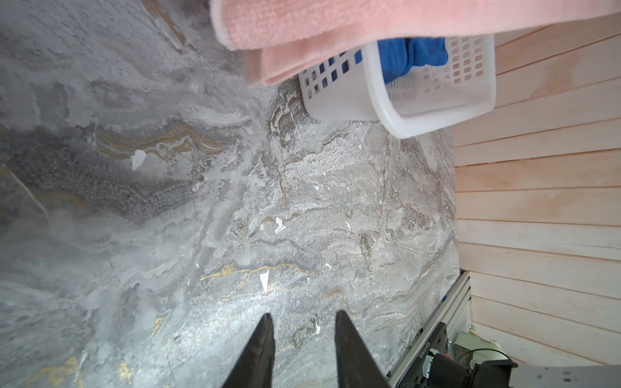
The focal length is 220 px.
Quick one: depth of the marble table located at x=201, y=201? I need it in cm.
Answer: 16.5
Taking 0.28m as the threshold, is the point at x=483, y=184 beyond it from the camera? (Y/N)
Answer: Y.
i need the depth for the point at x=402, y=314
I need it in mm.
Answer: 366
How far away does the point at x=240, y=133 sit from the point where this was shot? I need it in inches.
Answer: 7.3
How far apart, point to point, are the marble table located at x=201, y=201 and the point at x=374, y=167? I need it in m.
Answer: 0.236
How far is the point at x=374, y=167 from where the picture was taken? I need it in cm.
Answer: 31.2
